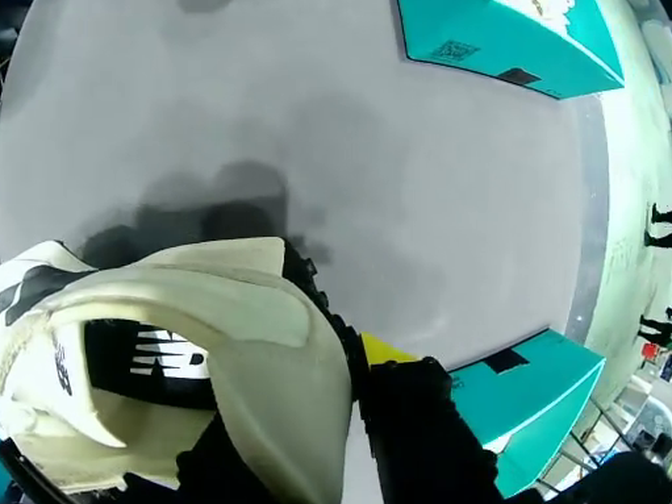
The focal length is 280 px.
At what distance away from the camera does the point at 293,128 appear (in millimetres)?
243

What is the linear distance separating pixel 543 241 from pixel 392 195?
26.4cm

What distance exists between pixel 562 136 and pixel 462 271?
11.45 inches

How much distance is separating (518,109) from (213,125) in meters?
0.376

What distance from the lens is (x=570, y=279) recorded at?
1.211 ft

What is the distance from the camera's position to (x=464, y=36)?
176 mm

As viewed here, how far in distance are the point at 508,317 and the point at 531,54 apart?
0.347 meters

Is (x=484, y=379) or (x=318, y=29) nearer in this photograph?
(x=318, y=29)

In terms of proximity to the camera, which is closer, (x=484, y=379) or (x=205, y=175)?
(x=205, y=175)

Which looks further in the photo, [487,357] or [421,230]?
[487,357]

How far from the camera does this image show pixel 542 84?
0.250 m

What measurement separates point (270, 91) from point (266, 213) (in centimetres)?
12.0

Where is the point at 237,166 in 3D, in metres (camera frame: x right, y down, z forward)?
(-0.093, -0.079, 0.241)

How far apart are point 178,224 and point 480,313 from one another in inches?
14.82

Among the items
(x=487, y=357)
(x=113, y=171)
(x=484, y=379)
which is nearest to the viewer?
(x=113, y=171)

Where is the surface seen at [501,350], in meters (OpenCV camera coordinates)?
(0.257, 0.158, 0.360)

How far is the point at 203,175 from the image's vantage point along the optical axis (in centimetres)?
23.6

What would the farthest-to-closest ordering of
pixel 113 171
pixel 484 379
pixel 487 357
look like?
pixel 487 357
pixel 484 379
pixel 113 171

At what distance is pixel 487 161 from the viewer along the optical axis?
11.31 inches

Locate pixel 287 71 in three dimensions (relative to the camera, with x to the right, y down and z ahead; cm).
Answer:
(-4.8, -17.4, 22.8)

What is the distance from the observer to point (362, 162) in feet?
0.859

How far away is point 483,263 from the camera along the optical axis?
1.036ft

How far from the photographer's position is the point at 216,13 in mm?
195
